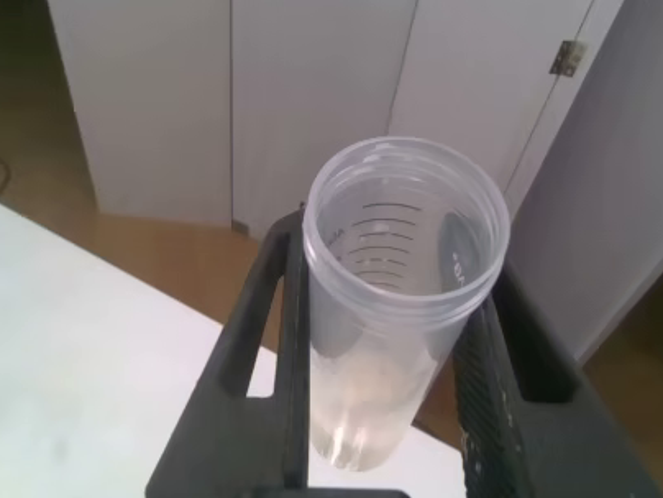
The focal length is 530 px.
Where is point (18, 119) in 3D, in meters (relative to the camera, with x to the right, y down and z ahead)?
(-1.130, -0.468, 1.920)

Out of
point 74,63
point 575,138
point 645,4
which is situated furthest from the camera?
point 74,63

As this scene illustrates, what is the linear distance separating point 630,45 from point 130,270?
1.283 m

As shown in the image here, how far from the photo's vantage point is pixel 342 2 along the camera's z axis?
102.5cm

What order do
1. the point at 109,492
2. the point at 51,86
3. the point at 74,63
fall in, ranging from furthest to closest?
the point at 51,86 → the point at 74,63 → the point at 109,492

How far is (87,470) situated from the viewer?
16.24 inches

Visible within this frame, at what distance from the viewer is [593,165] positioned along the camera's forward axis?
3.055 ft

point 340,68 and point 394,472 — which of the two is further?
point 340,68

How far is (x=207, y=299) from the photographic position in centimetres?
144.7

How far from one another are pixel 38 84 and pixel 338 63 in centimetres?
152.5

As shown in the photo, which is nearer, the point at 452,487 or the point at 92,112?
the point at 452,487

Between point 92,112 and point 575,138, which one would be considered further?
point 92,112

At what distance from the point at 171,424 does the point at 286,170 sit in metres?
0.986

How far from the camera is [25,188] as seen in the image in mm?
1680

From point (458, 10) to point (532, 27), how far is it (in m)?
0.202

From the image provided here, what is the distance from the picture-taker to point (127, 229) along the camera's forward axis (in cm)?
159.6

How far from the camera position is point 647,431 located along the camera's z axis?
128.6 cm

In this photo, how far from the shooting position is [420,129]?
1.034 metres

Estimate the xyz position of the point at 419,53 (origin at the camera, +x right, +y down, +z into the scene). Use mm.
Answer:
(165, -366, 1002)

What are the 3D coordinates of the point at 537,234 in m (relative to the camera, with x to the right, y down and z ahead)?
(0.425, -0.030, 1.097)

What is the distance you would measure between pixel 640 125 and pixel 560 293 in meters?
0.368

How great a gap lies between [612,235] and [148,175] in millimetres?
1159

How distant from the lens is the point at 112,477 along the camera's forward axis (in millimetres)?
410
